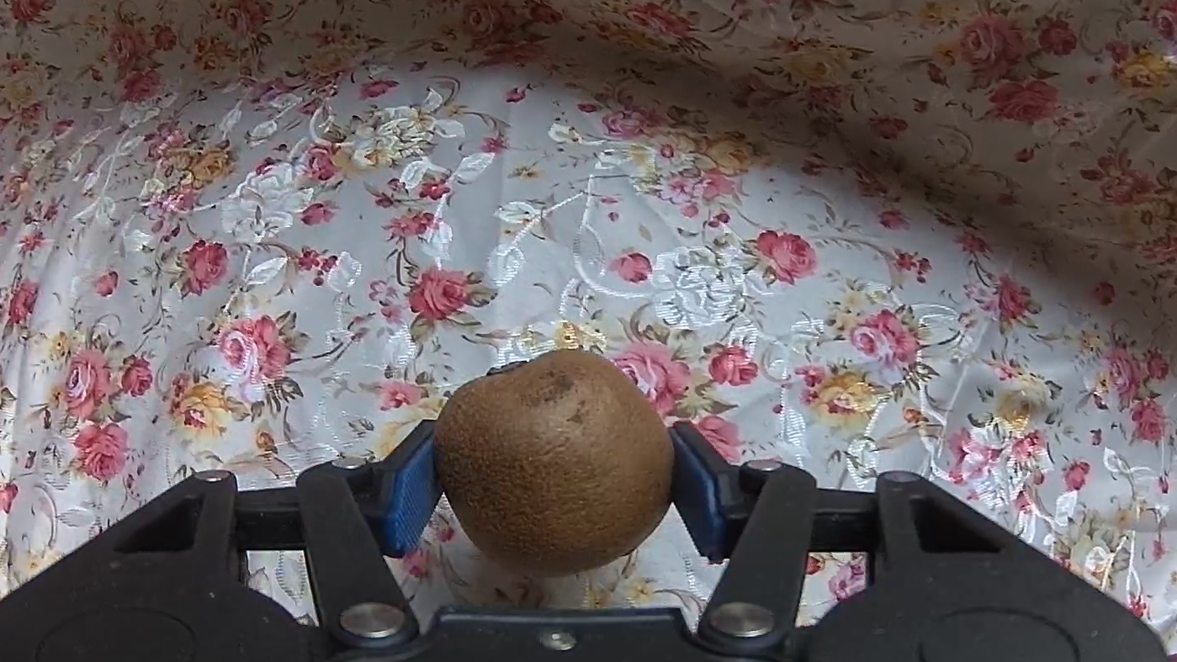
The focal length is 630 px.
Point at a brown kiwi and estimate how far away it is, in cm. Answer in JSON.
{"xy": [552, 455], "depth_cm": 11.4}
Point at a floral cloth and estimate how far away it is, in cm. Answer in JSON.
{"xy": [304, 87], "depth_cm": 29.2}
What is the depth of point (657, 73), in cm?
29.1
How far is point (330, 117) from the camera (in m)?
0.28
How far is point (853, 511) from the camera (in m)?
0.09
